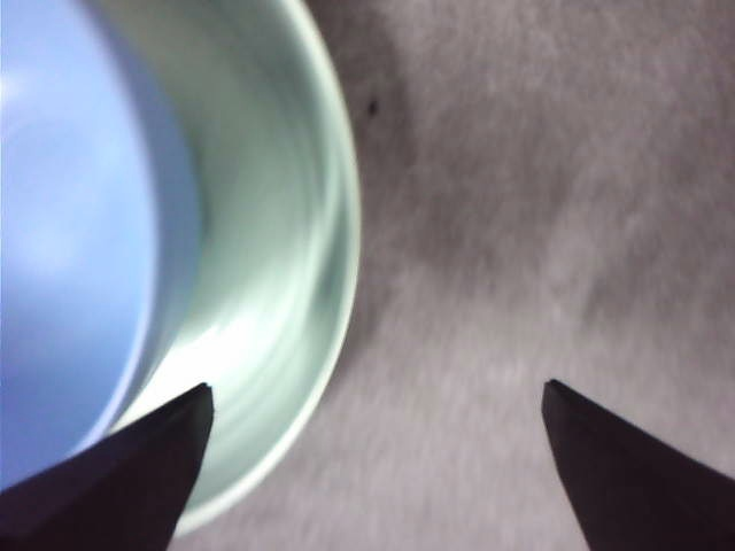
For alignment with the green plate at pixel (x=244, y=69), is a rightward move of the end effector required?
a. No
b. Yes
a. No
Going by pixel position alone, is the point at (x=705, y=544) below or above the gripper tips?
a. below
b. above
a. below
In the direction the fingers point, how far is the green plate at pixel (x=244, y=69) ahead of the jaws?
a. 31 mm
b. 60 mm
b. 60 mm
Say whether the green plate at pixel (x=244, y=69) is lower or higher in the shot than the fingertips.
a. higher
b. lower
a. higher
